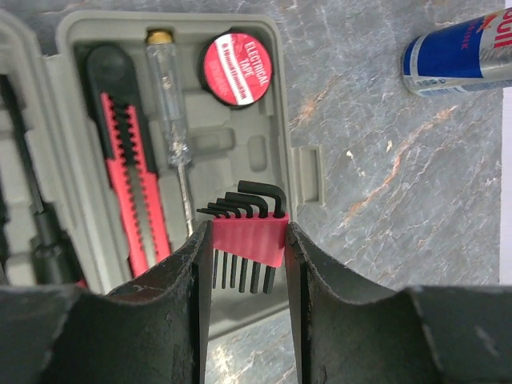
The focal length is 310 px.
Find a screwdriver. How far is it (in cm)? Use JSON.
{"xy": [56, 266], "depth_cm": 16.3}
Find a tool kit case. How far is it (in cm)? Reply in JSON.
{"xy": [237, 143], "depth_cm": 20.4}
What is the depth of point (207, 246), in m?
0.117
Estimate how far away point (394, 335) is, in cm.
4.3
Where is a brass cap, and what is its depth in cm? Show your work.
Position in the image: (157, 36)
Opposite edges: (147, 36), (172, 36)
Size in the image = 172 - 147 = 25 px
Real size ≈ 1.3 cm
Depth = focal length · real size / size in the image = 310 · 1.3 / 25 = 16.1 cm
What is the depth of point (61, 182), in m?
0.155
